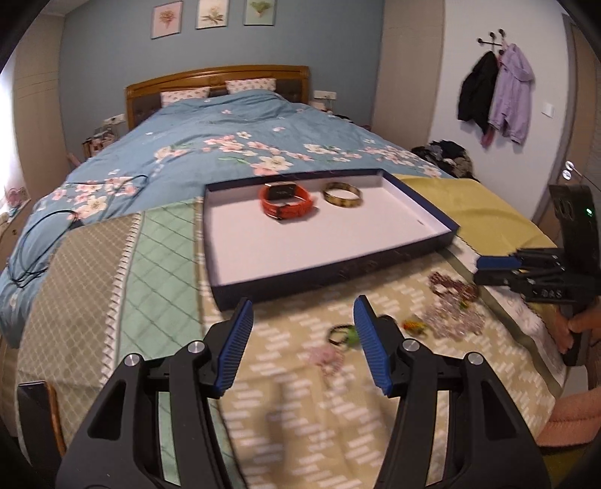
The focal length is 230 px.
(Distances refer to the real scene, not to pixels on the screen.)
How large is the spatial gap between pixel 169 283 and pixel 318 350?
0.490 ft

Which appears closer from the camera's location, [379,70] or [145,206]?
[145,206]

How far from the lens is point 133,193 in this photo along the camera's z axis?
54.3 centimetres

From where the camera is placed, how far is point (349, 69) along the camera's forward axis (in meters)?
1.980

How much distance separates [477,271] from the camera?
18.8 centimetres

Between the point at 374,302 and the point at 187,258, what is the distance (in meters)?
0.191

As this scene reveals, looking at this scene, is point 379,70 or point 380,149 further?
point 379,70

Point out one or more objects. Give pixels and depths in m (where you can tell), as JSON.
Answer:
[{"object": "green-stone ring", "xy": [344, 335]}, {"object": "shallow dark-blue tray", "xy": [338, 268], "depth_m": 0.196}, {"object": "tortoiseshell bangle", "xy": [343, 195]}, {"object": "orange watch", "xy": [286, 201]}, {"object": "dark red bead bracelet", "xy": [451, 289]}, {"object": "floral blue duvet", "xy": [225, 150], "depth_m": 0.620}]

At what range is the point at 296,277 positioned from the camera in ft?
0.602

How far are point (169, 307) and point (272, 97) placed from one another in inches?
76.41

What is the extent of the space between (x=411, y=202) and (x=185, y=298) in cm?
33.5

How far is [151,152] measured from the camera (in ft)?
2.393

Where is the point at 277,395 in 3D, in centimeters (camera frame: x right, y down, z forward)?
(-1.7, 10.2, 12.9)

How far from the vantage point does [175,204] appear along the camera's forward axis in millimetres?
298

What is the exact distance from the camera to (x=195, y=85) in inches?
61.97

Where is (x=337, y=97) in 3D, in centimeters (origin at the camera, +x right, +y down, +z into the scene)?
(37.8, -159.0, 217.9)

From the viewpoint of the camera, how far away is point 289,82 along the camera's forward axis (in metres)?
1.829

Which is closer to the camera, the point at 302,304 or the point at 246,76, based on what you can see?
the point at 302,304
